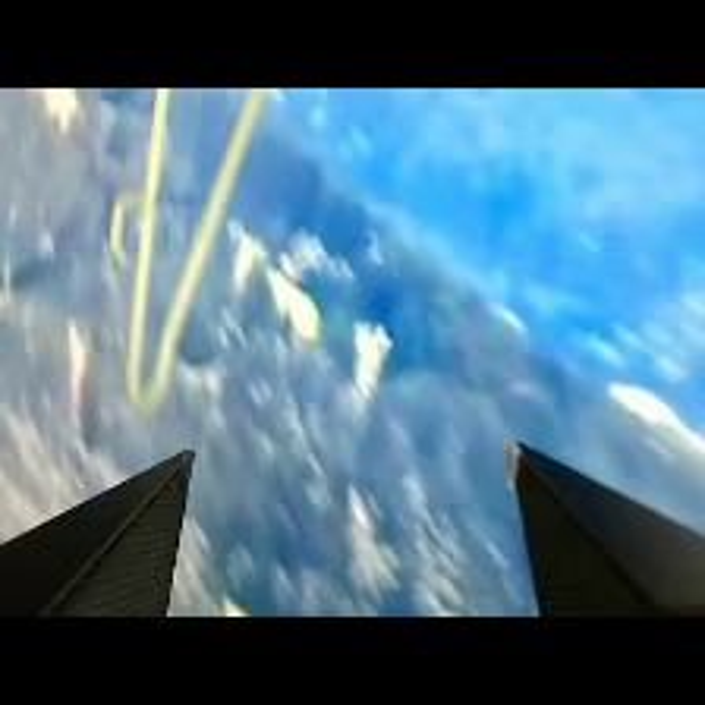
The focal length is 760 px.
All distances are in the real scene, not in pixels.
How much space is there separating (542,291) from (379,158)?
0.210 ft

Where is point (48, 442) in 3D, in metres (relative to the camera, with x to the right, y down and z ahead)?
(-0.107, 0.030, 0.288)

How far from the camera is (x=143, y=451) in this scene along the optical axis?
0.28m

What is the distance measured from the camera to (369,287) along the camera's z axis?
24.1 cm

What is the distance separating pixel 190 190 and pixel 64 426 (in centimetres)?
10.3

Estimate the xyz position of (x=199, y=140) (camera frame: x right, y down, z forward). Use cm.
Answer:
(-4.2, -7.3, 24.7)

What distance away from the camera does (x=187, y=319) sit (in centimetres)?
26.1

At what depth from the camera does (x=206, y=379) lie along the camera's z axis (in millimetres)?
264

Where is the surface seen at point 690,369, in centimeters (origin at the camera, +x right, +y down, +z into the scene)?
(10.6, 0.2, 22.1)

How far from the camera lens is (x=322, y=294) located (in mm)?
246

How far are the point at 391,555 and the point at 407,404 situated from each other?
0.178 ft

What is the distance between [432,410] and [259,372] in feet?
0.20

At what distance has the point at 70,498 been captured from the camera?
29.1cm

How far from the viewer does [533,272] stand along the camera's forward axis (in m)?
0.23

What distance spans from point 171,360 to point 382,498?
8.8cm

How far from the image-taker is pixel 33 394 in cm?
28.5

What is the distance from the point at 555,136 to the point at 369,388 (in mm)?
95

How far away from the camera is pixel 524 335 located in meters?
0.23
